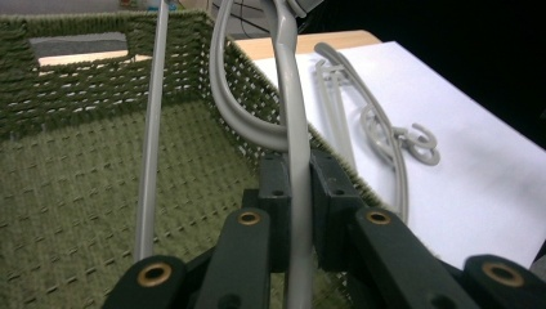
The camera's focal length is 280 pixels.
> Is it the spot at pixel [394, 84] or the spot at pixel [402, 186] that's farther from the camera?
spot at pixel [394, 84]
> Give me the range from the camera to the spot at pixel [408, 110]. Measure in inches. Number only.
21.5
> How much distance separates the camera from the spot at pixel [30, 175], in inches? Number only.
10.3
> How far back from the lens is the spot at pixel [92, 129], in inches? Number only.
12.3
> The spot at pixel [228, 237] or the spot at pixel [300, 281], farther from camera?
spot at pixel [300, 281]
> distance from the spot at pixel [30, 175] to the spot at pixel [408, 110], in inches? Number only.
23.0
